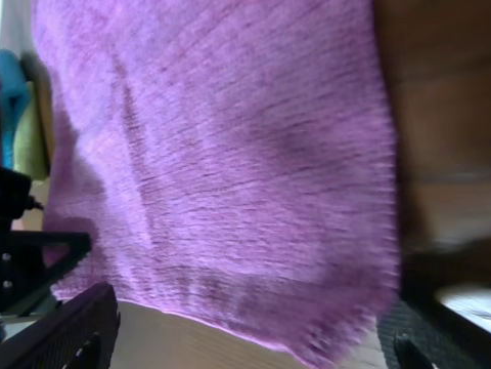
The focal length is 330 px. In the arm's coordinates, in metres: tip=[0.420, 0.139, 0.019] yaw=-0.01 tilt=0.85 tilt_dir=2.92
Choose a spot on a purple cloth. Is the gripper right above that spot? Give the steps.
Purple cloth: pixel (224, 185)
Spot straight below the gripper: (299, 272)
Offset right in the picture: about -0.042 m
Offset up in the picture: about 0.022 m
Picture right, in the arm's axes = (cos(yaw), sin(yaw)) = (cos(-0.01), sin(-0.01)) = (1.000, -0.010)
Picture up, in the arm's axes = (-sin(yaw), cos(yaw)) = (0.010, 1.000)
Move = offset right * picture right + offset up * picture up = -0.042 * (1.000, -0.010) + 0.022 * (0.010, 1.000) = (-0.042, 0.022) m
Goal = tip + move = (0.420, 0.139) + (-0.042, 0.022) = (0.378, 0.161) m
Length of the move = sqrt((-0.042)^2 + 0.022^2) = 0.047 m
Lined up (within 0.02 m)? 0.047 >= 0.02, so no
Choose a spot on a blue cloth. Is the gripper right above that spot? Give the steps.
Blue cloth: pixel (14, 96)
Spot straight below the gripper: (299, 272)
Offset right in the picture: about -0.412 m
Offset up in the picture: about 0.052 m
Picture right, in the arm's axes = (cos(yaw), sin(yaw)) = (cos(-0.01), sin(-0.01)) = (1.000, -0.010)
Picture up, in the arm's axes = (-sin(yaw), cos(yaw)) = (0.010, 1.000)
Move = offset right * picture right + offset up * picture up = -0.412 * (1.000, -0.010) + 0.052 * (0.010, 1.000) = (-0.411, 0.056) m
Goal = tip + move = (0.420, 0.139) + (-0.411, 0.056) = (0.009, 0.195) m
Length of the move = sqrt((-0.411)^2 + 0.056^2) = 0.415 m
Lined up (within 0.02 m)? 0.415 >= 0.02, so no
